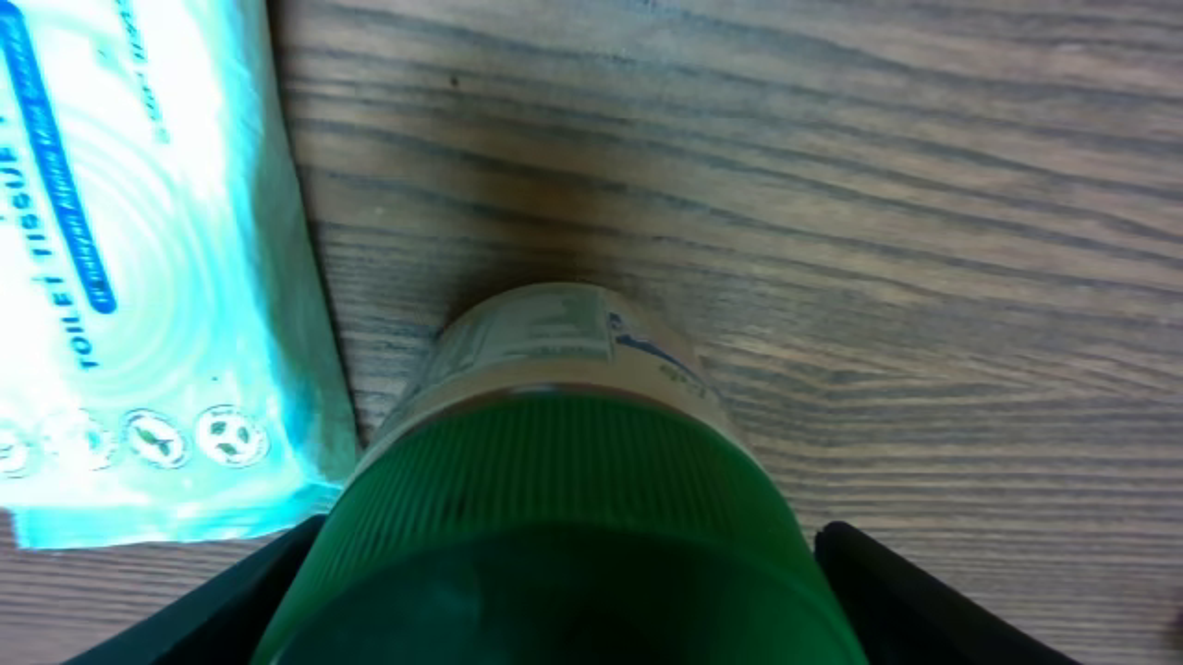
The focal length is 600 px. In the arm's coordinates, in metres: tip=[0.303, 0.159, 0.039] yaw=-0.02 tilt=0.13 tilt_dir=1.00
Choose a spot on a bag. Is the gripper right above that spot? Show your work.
Bag: pixel (178, 440)
Going straight down, the gripper lands at: (573, 417)
Offset right in the image: about -0.078 m
Offset up in the image: about 0.005 m (measured in the arm's xy plane; from this camera angle, the point appears below the landing spot)
Image right, in the arm's axes = (cos(yaw), sin(yaw)) = (cos(-0.02), sin(-0.02)) = (1.000, -0.020)
Image up, in the arm's axes = (-sin(yaw), cos(yaw)) = (0.020, 1.000)
Move = offset right * image right + offset up * image up = -0.078 * (1.000, -0.020) + 0.005 * (0.020, 1.000) = (-0.078, 0.007) m
Target = tip + move = (0.303, 0.159) + (-0.078, 0.007) = (0.225, 0.166) m
Length of the move = sqrt((-0.078)^2 + 0.007^2) = 0.078 m
Lined up (within 0.02 m)? 0.078 >= 0.02, so no
